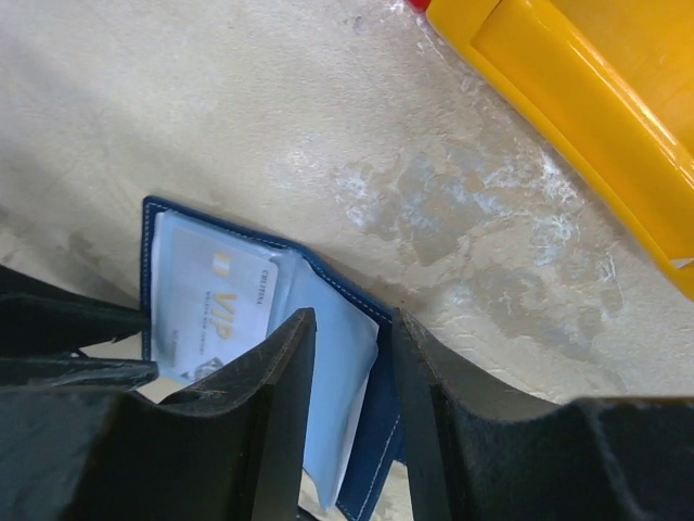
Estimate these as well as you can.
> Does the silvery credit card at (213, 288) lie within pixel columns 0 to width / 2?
Yes
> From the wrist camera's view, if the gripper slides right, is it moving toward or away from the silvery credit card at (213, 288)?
Away from
